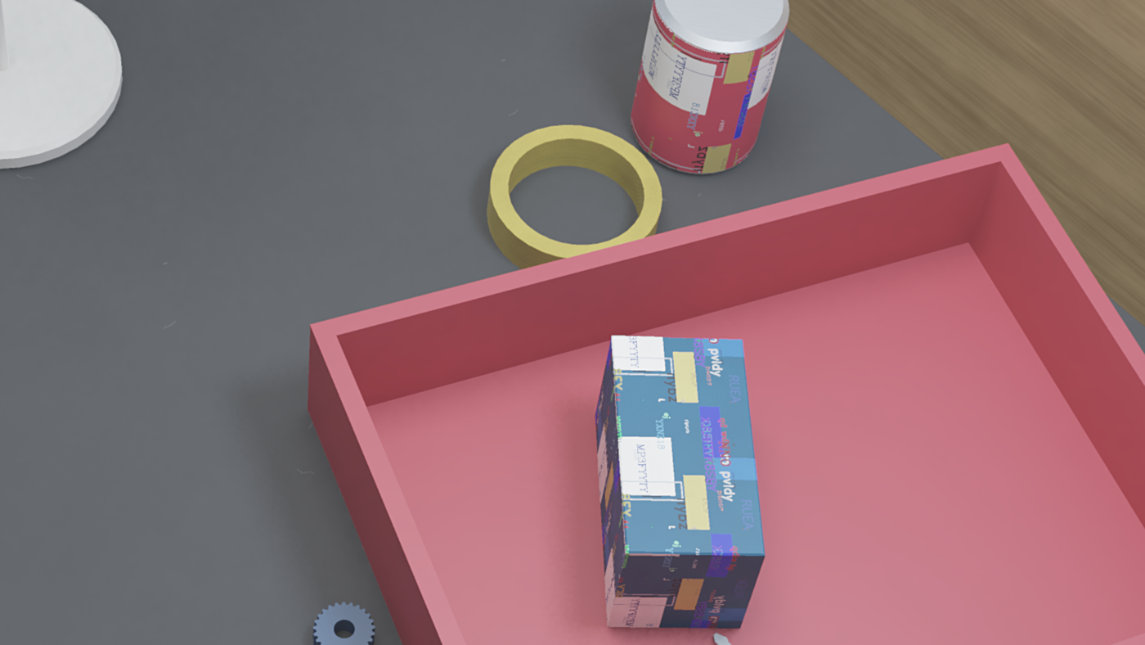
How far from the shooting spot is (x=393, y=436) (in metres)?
1.209

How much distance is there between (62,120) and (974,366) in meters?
0.520

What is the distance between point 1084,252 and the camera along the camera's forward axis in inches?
69.55

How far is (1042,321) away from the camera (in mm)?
1272

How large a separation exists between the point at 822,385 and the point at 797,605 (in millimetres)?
138

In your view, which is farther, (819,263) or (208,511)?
(819,263)

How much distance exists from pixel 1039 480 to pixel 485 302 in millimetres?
311

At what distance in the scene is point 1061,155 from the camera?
1.730 metres

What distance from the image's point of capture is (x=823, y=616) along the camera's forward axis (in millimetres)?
1174

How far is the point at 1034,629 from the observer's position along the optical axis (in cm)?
118.3

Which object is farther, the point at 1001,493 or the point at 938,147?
the point at 938,147

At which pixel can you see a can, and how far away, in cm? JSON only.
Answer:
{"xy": [706, 80], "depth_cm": 127.2}

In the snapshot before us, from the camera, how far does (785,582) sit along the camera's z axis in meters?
1.183

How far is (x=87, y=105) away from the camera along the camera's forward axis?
1.302 m

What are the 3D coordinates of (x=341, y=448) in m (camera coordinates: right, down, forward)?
(-0.115, 0.062, 1.160)

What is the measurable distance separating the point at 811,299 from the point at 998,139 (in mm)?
534

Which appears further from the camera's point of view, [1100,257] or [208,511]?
[1100,257]

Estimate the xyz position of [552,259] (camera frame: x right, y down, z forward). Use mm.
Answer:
(-11, -34, 1267)
